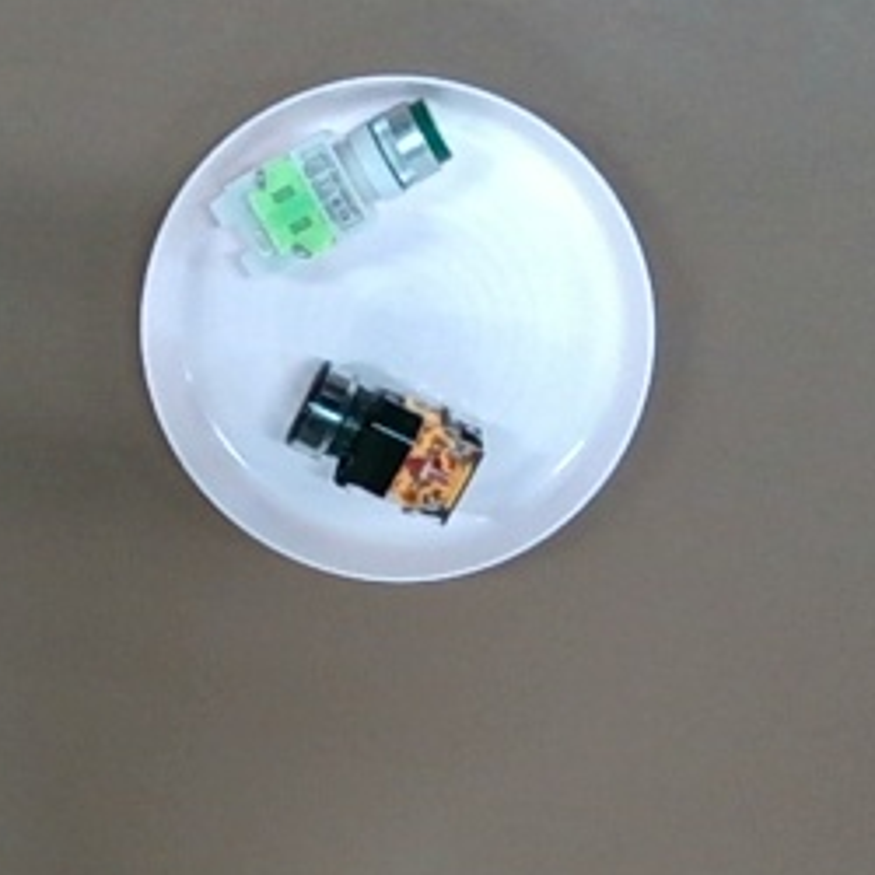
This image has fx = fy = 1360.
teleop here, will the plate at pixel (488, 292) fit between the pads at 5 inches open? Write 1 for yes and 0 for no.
0
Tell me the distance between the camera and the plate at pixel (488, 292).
~19.4 inches.
